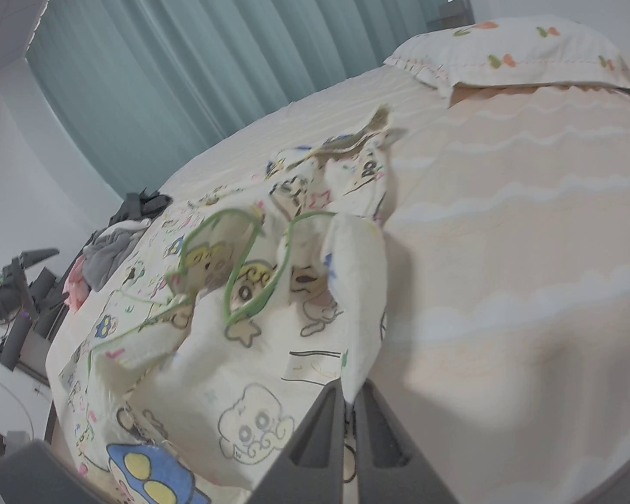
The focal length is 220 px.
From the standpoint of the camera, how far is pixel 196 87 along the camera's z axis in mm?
1263

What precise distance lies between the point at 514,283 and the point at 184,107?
6.494 feet

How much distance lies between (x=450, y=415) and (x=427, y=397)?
12 mm

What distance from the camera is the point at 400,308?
102mm

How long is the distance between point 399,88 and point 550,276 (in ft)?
1.575

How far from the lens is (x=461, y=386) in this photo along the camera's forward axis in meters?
0.067

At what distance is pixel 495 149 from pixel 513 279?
139 mm

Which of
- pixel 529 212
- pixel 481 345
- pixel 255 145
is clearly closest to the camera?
pixel 481 345

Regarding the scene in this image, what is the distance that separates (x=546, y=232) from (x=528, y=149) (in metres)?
0.109

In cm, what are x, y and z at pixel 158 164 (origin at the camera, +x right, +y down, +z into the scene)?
(-142.9, -78.7, 177.2)

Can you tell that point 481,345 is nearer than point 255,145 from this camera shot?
Yes

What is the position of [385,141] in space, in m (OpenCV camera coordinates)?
(0.076, -0.125, 0.231)

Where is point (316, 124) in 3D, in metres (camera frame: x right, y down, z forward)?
(-0.002, -0.266, 0.439)

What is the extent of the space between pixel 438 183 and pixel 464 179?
2.0cm

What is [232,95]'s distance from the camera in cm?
129.5

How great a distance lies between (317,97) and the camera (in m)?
0.766

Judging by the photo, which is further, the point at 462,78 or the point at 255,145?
the point at 255,145

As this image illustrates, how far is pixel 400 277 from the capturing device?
113mm

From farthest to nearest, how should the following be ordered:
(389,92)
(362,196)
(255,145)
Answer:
(255,145), (389,92), (362,196)

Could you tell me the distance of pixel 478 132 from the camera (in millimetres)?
172

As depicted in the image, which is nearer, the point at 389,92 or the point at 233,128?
the point at 389,92

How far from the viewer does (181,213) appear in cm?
41.8

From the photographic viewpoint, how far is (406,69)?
1.675ft
